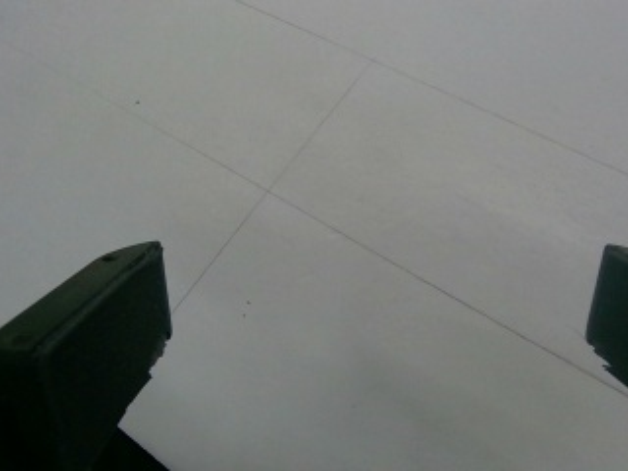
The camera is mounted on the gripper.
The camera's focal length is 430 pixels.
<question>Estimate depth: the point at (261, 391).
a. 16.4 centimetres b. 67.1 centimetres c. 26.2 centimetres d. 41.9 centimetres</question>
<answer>a</answer>
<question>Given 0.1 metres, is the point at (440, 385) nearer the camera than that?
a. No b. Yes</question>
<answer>a</answer>
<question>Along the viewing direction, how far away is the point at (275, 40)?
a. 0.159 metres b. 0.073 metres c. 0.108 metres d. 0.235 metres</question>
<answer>d</answer>
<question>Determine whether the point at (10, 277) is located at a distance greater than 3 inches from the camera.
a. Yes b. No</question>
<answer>a</answer>
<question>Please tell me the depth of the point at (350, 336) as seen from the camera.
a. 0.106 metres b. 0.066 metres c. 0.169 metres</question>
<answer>c</answer>
